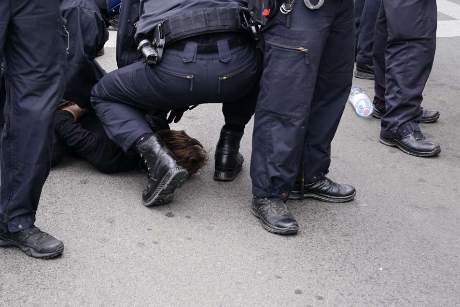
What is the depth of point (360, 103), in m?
4.85
